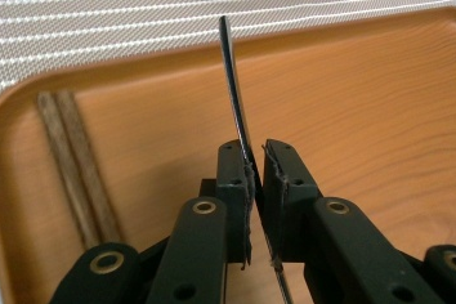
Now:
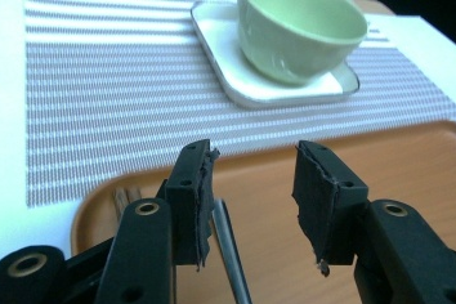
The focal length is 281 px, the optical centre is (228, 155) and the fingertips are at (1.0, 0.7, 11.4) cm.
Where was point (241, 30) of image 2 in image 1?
out of view
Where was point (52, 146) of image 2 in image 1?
out of view
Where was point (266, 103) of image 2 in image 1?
out of view
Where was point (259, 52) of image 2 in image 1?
out of view
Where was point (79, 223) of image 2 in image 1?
out of view
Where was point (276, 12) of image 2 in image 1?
out of view
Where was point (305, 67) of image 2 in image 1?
out of view
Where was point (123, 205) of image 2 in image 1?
[50, 113]
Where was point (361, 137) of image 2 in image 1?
[351, 25]
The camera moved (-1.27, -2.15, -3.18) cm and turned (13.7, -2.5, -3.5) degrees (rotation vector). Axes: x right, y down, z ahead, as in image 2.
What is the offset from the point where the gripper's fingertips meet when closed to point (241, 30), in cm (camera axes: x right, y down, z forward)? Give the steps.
Same point in image 1: out of view, so can't triangulate
Estimated depth ≈ 24.5 cm
Right of the camera = (x - centre x) · depth / focal length = (241 - 228) · 24.5 / 281 = 1.1 cm
Down from the camera = (y - centre y) · depth / focal length = (30 - 155) · 24.5 / 281 = -10.9 cm
Offset = (right, down, depth) - fingertips = (1.1, -10.9, 24.5) - (1.0, 0.7, 11.4) = (0.1, -11.6, 13.1) cm
Between the fingers? no
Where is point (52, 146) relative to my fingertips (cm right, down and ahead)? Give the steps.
Same point in image 1: out of view, so can't triangulate
Estimated depth ≈ 17.7 cm
Right of the camera = (x - centre x) · depth / focal length = (52 - 228) · 17.7 / 281 = -11.1 cm
Down from the camera = (y - centre y) · depth / focal length = (146 - 155) · 17.7 / 281 = -0.6 cm
Offset = (right, down, depth) - fingertips = (-11.1, -0.6, 17.7) - (1.0, 0.7, 11.4) = (-12.1, -1.3, 6.3) cm
Between the fingers? no
